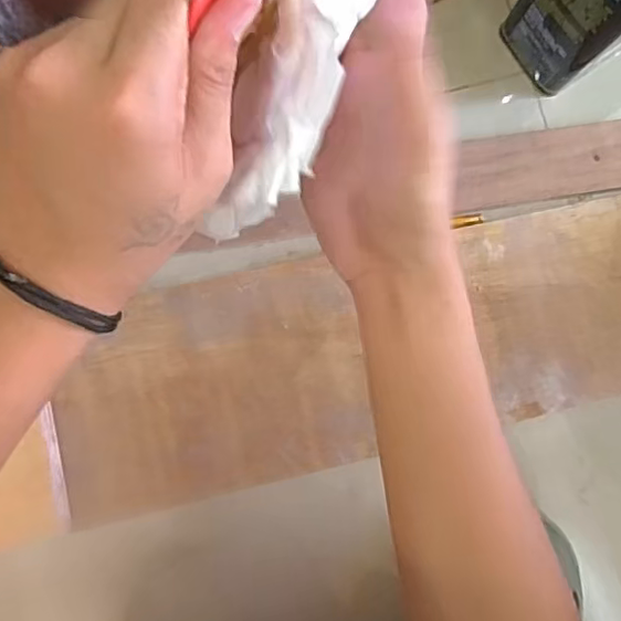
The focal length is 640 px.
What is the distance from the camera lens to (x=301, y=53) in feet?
0.74

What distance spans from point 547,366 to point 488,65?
296mm

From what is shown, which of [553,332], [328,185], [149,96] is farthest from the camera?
[553,332]

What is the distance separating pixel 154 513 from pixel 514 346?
347mm

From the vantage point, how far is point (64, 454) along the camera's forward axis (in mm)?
585

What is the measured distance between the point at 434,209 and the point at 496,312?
35.0cm

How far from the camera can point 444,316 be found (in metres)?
0.27

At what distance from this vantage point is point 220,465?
23.14 inches

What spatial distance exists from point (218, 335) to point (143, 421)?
0.312 feet

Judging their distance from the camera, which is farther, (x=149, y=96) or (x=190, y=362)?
(x=190, y=362)

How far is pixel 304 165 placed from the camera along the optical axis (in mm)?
240

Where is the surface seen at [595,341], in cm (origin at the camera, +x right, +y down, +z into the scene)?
(26.1, 2.9, 57.0)

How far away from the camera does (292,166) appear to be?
0.784 ft

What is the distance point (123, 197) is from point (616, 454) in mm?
545

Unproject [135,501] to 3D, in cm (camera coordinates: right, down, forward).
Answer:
(-14.7, 16.0, 59.4)

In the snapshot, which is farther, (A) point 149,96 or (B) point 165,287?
(B) point 165,287

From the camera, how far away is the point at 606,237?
566 millimetres

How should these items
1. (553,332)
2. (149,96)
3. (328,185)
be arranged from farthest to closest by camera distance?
(553,332)
(328,185)
(149,96)

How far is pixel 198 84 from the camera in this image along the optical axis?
0.20 m

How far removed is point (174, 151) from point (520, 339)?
44.5cm

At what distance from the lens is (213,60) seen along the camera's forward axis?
7.78 inches

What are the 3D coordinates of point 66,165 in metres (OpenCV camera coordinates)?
(-0.070, -0.042, 0.192)
